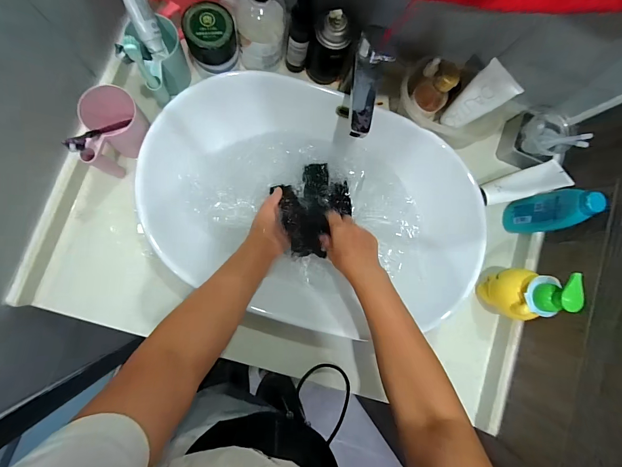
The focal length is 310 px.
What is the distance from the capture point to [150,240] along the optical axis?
18.54 inches

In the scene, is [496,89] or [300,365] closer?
[496,89]

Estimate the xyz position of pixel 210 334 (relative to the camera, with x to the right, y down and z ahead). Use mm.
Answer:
(-116, 116, 359)

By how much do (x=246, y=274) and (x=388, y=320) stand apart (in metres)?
0.199

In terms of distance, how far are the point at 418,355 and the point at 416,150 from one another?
36.2 centimetres

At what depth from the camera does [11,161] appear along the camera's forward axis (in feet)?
1.351

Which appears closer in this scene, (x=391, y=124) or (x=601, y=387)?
(x=601, y=387)

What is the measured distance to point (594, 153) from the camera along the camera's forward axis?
1.787 feet

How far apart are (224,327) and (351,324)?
222mm

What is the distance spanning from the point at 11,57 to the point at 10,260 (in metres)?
0.273

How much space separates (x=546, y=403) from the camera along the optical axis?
48.7 cm

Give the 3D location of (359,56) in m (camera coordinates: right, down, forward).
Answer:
(0.073, -0.267, 0.478)

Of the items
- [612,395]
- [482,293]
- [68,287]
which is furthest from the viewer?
[482,293]

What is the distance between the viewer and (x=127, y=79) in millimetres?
531

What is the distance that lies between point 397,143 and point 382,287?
291mm

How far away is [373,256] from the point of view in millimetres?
470

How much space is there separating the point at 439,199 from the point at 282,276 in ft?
1.053

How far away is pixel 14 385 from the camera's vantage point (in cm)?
54.3

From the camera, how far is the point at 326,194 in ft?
1.994

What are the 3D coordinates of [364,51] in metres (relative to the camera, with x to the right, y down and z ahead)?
(0.080, -0.270, 0.469)

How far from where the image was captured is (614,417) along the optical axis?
1.321ft

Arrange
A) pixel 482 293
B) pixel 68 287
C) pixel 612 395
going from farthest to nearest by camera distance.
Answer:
pixel 482 293, pixel 68 287, pixel 612 395
